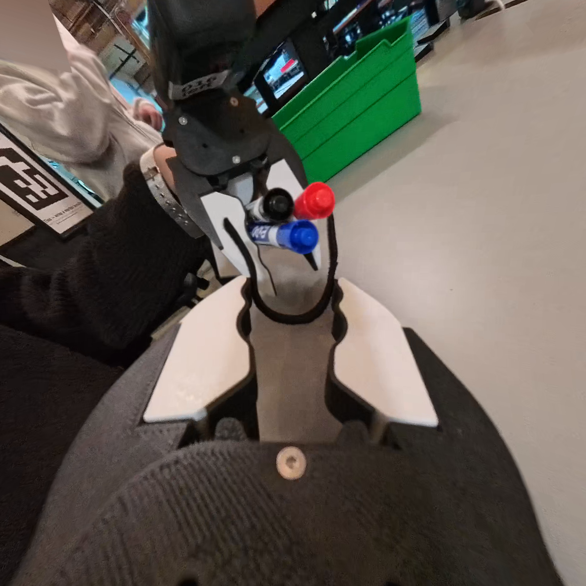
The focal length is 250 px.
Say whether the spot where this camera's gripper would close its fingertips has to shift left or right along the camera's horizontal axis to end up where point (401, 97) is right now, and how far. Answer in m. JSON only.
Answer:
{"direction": "right", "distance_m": 0.147}

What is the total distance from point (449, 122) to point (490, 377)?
0.310 meters

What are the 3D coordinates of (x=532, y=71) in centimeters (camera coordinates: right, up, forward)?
(25.2, 23.3, 25.9)

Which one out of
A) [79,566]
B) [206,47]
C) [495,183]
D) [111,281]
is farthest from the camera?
[111,281]

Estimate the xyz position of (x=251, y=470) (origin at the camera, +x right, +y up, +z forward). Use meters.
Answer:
(-0.008, -0.036, 0.049)

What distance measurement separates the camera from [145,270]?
278 millimetres

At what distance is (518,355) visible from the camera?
12.2 cm

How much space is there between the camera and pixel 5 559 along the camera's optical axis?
0.503ft

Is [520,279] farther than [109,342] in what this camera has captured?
No

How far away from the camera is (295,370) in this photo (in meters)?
0.198

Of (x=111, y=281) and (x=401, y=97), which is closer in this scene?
(x=111, y=281)

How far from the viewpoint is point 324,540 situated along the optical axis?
41 mm

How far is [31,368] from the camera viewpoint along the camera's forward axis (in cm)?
23.0

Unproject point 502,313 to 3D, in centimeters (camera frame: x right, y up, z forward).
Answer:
(11.7, -1.1, 13.8)

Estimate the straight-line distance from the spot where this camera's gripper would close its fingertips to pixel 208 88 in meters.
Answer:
0.145

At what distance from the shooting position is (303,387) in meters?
0.183

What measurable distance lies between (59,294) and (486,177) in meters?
0.440

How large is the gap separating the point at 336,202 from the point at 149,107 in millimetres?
777

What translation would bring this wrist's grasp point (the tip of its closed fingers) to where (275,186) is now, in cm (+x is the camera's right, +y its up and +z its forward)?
(-1.3, 7.8, 5.0)

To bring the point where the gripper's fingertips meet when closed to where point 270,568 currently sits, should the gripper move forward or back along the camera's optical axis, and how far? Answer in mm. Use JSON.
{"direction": "back", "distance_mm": 108}

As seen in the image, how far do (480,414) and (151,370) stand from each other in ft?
0.305

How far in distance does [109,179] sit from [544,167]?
3.057 ft

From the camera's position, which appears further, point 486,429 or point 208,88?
point 208,88

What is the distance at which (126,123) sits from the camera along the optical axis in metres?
0.664

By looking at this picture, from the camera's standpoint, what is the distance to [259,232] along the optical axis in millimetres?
174

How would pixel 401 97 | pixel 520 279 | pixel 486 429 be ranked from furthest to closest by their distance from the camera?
pixel 401 97
pixel 520 279
pixel 486 429

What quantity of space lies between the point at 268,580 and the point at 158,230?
0.288 metres
